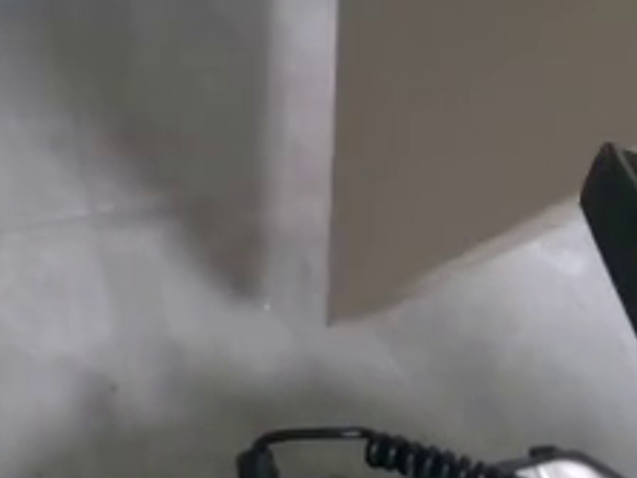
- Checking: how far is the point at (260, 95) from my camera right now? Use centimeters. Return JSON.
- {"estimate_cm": 81.2}
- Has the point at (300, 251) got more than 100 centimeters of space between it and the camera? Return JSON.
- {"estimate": false}
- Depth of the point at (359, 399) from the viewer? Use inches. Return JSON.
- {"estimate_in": 30.9}
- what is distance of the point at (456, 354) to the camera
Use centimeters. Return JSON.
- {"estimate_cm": 82.2}
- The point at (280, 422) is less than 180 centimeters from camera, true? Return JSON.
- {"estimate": true}
